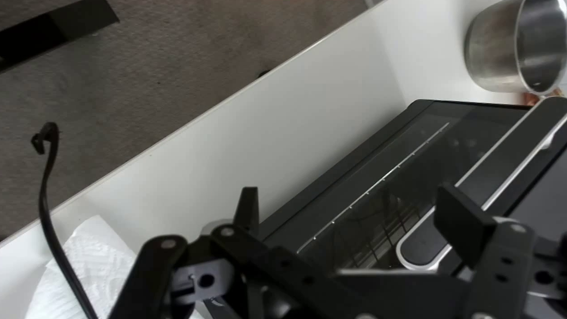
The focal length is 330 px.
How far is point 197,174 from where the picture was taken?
336 mm

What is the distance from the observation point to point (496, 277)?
8.5 centimetres

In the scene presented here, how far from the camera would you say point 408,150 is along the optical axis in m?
0.370

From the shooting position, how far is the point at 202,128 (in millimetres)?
334

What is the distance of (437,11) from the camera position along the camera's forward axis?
1.551 feet

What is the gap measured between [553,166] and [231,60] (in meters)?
0.975

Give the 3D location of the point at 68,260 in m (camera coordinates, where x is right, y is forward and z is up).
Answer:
(-0.180, 0.277, -0.085)

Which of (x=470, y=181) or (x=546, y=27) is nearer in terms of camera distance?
(x=470, y=181)

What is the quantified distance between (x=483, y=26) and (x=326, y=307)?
1.787 ft

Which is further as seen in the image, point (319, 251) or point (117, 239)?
point (319, 251)

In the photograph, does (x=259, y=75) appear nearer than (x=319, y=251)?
No

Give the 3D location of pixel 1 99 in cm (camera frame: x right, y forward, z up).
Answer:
(-71.4, 83.9, 15.2)

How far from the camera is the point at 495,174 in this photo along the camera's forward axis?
0.770 feet

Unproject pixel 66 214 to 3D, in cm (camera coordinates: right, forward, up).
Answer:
(-18.8, 28.6, -4.7)

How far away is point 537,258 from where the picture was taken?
0.110m

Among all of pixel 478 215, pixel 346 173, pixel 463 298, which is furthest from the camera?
pixel 346 173

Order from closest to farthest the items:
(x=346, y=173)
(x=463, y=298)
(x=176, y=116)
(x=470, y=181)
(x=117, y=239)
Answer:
(x=463, y=298)
(x=470, y=181)
(x=117, y=239)
(x=346, y=173)
(x=176, y=116)

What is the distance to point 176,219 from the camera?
330 millimetres

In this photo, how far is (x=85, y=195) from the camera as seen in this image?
0.956 feet

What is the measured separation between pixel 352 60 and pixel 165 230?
0.962ft

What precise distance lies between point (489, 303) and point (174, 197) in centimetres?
29.7

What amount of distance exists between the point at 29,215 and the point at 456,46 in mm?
1066

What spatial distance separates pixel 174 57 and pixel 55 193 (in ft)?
1.672
